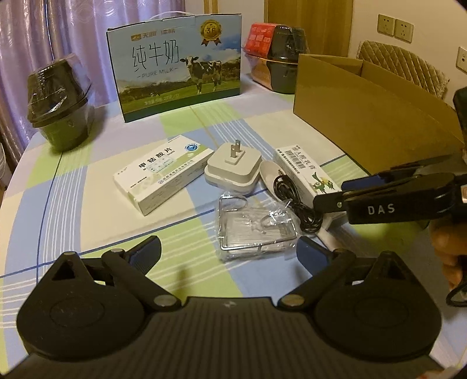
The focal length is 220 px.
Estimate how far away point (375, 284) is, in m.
0.058
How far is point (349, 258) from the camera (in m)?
0.084
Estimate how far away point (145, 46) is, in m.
0.326
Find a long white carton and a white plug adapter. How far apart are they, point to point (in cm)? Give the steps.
Long white carton: pixel (153, 178), depth ≈ 25.0 cm
White plug adapter: pixel (232, 167), depth ≈ 25.7 cm
Difference across the image ≈ 9.6 cm
Depth difference = 25.7 - 25.0 = 0.7 cm
Total distance = √(difference across the image² + depth difference²) = √(9.6² + 0.7²) = 9.6 cm
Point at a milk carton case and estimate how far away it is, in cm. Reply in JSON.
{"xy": [175, 62], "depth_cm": 37.7}
